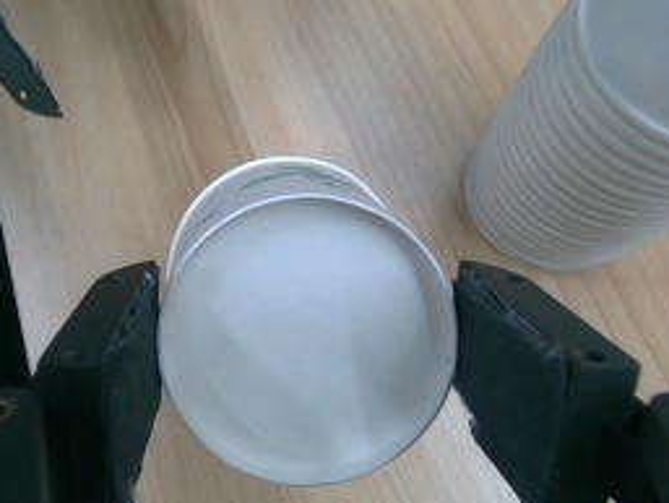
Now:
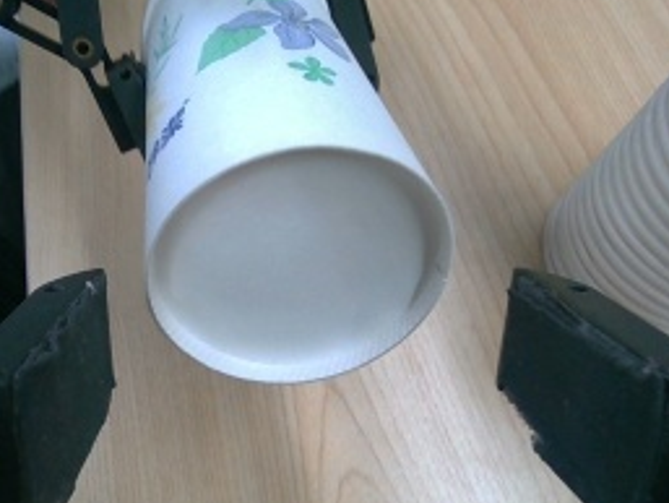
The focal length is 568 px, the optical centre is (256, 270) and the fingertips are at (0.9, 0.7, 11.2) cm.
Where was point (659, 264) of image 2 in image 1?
[544, 205]
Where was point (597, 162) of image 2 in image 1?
[498, 114]
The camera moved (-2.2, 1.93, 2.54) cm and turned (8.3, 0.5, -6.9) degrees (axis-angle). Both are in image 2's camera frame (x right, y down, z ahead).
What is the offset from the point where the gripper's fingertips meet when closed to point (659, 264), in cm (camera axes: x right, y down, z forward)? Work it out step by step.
Match in image 1: (544, 205)
Lens distortion: small
Corrected for the turn = (544, 205) rotated by (-8.3, -0.5, 6.9) degrees = (538, 322)
Shift in x = 538 - 659 = -121 px
Pixels from centre = 538 - 256 = 282 px
Depth = (focal length * move right - pixels from centre * move ahead) / shift = (568 * (-2.2) - 282 * 2.54) / (-121) = (-1249.6 - 716.28) / (-121) = -1965.88 / (-121) = 16.2 cm
Right of the camera = (x - centre x) * depth / focal length = (659 - 256) * 16.2 / 568 = 11.5 cm
Down from the camera = (y - centre y) * depth / focal length = (264 - 270) * 16.2 / 568 = -0.2 cm
From the fingertips = (right, down, depth) - fingertips = (11.5, -0.2, 16.2) - (0.9, 0.7, 11.2) = (10.6, -0.9, 5.0) cm
Between the fingers? no
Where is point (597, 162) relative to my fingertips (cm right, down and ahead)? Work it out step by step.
Match in image 1: (498, 114)
Lens distortion: small
Corrected for the turn = (498, 114) rotated by (-8.3, -0.5, 6.9) degrees = (498, 229)
Shift in x = 498 - 597 = -99 px
Pixels from centre = 498 - 256 = 242 px
Depth = (focal length * move right - pixels from centre * move ahead) / shift = (568 * (-2.2) - 242 * 2.54) / (-99) = (-1249.6 - 614.68) / (-99) = -1864.28 / (-99) = 18.8 cm
Right of the camera = (x - centre x) * depth / focal length = (597 - 256) * 18.8 / 568 = 11.3 cm
Down from the camera = (y - centre y) * depth / focal length = (162 - 270) * 18.8 / 568 = -3.6 cm
From the fingertips = (right, down, depth) - fingertips = (11.3, -3.6, 18.8) - (0.9, 0.7, 11.2) = (10.4, -4.3, 7.6) cm
Between the fingers? no
